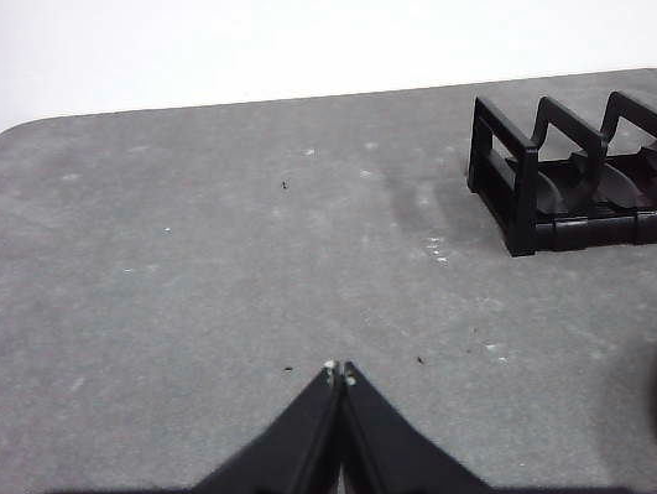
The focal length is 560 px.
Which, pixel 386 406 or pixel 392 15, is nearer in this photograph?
pixel 386 406

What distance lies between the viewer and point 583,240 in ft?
1.296

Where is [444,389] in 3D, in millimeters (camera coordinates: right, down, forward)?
(60, 74, 287)

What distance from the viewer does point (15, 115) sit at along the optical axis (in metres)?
0.727

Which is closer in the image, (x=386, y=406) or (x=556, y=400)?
(x=386, y=406)

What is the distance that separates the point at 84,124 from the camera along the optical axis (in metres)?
0.703

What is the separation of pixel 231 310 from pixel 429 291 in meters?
0.127

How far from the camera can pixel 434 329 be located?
0.329 m

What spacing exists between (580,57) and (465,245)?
20.28 inches

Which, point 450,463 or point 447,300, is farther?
point 447,300

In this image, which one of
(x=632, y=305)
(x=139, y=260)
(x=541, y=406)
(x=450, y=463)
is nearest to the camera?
(x=450, y=463)

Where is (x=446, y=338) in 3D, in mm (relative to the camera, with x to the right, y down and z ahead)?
(68, 53, 322)

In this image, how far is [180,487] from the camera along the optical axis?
246 mm

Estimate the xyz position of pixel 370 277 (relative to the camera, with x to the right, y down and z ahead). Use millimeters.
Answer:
(29, 21, 379)

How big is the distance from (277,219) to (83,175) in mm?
229

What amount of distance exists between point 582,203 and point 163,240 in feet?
1.017

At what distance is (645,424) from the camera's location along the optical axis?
26.1 cm

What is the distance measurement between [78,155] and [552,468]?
551 mm

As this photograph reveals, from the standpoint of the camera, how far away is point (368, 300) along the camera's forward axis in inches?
14.05

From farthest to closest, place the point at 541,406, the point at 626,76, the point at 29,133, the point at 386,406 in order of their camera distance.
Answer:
the point at 626,76
the point at 29,133
the point at 541,406
the point at 386,406

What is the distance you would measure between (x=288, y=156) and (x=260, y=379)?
0.319 m

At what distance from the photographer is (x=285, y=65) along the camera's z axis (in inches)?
28.92

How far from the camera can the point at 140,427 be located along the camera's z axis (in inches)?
10.94
